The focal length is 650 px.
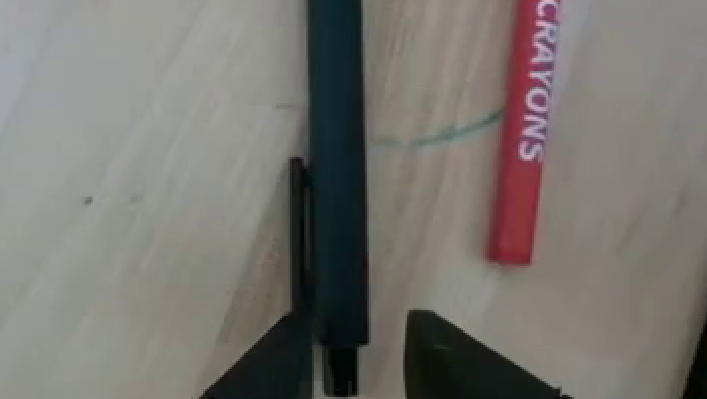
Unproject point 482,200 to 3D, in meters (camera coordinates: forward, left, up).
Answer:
(0.130, -0.025, 0.000)

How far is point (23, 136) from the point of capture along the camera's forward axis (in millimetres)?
108

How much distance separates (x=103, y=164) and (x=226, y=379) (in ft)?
0.177

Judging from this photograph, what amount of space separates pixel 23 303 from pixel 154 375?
26 mm

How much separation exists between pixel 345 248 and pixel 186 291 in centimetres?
2.9

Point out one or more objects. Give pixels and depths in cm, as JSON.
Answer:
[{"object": "red crayon", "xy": [536, 67], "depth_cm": 12.7}, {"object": "black pen", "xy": [335, 87], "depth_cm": 11.7}]

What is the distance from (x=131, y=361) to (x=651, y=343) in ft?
0.337

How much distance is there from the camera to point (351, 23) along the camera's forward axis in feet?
0.390

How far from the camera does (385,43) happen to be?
127 mm

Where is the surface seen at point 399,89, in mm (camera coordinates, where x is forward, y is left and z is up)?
(127, -8, 21)

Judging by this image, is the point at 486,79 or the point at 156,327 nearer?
the point at 156,327

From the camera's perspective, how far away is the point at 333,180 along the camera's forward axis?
11.5 cm

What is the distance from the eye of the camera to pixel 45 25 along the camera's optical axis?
0.111 m

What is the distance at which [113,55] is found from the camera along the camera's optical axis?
0.113 metres

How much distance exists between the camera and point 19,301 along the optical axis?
10.6 cm

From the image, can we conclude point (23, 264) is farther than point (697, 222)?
No

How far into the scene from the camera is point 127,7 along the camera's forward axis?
0.115 meters
